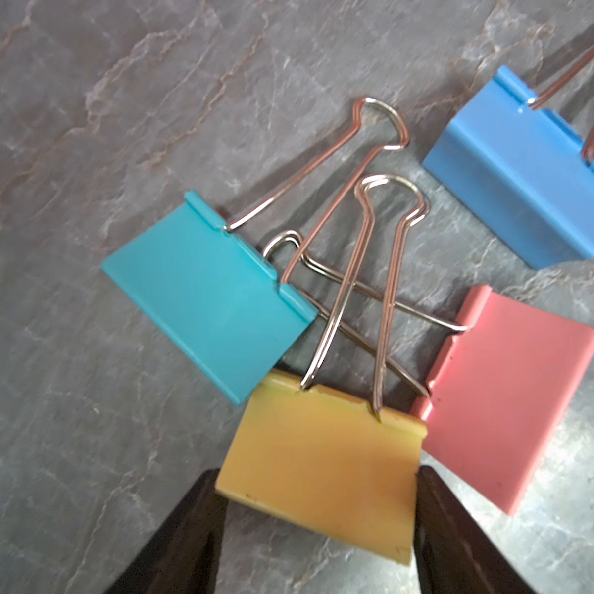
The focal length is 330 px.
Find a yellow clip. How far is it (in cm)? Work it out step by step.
Position in the image: (321, 441)
Edge pixels: (239, 426), (415, 493)
Apparent size = √((415 − 239)² + (493 − 426)²) = 188 px
Real size ≈ 5.0 cm
Distance = focal length × real size ÷ apparent size = 330 × 5.0 ÷ 188 = 8.8 cm
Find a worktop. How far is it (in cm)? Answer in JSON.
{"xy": [0, 154], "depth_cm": 11.5}
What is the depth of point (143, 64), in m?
0.117
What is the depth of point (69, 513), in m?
0.108
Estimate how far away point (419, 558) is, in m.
0.088
